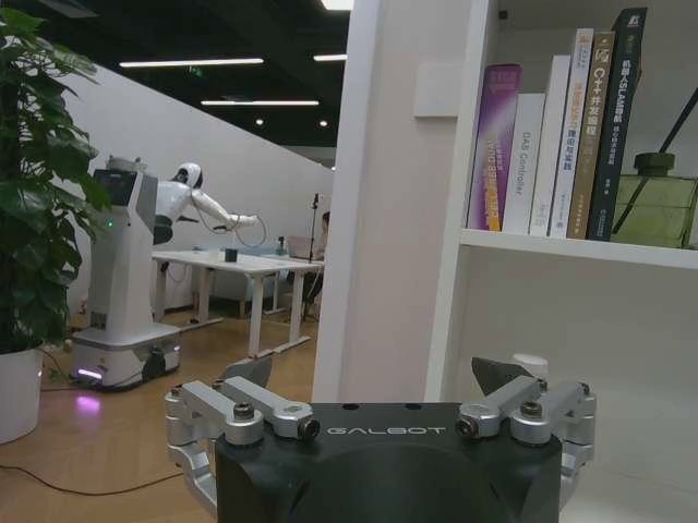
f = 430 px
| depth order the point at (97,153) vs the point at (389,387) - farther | the point at (97,153) |
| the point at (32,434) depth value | 1.97 metres |
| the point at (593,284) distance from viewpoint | 0.66 metres |
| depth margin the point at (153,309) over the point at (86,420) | 1.51 metres |
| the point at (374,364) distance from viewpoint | 0.80 metres |
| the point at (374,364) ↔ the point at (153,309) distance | 3.34 metres |
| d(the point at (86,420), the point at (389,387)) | 2.02 metres |
